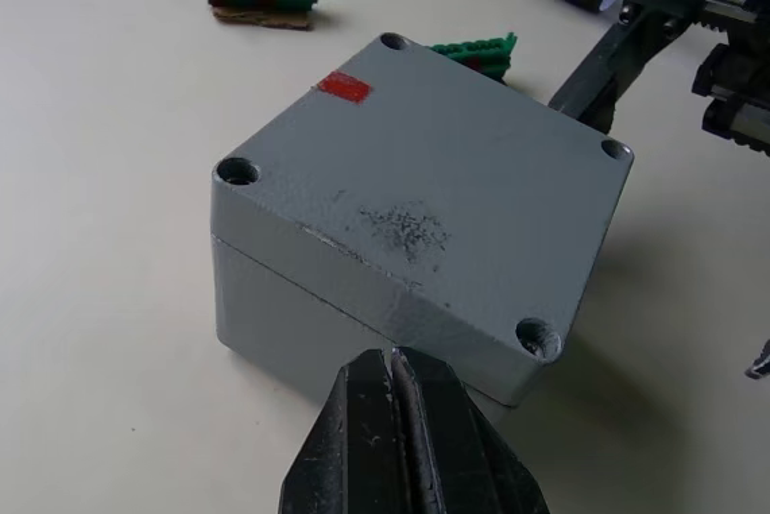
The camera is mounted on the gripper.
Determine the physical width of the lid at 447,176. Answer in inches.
Roughly 2.7 inches
